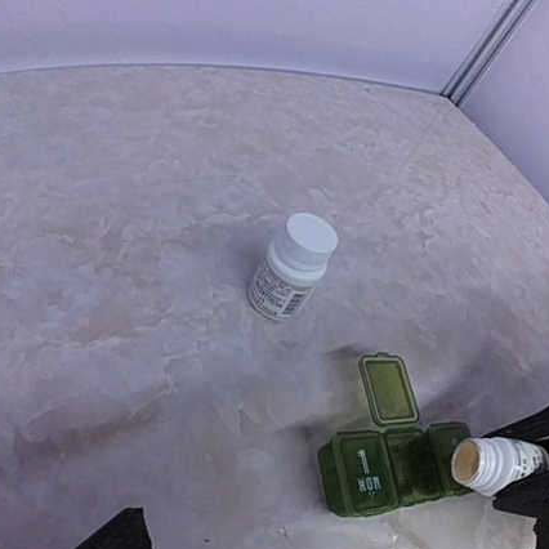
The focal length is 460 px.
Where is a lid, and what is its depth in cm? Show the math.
Position in the image: (389, 392)
Opposite edges: (379, 353), (397, 424)
Apparent size = sqrt((397 - 379)**2 + (424 - 353)**2) = 73 px
True size ~ 4.1 cm
Distance from the camera = focal length * true size / apparent size = 460 * 4.1 / 73 = 25.8 cm
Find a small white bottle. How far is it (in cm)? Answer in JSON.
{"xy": [294, 264], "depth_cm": 23.0}
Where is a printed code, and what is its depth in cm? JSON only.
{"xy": [298, 297], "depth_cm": 24.6}
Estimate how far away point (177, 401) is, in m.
0.21
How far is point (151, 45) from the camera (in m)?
0.38
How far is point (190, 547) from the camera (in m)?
0.17
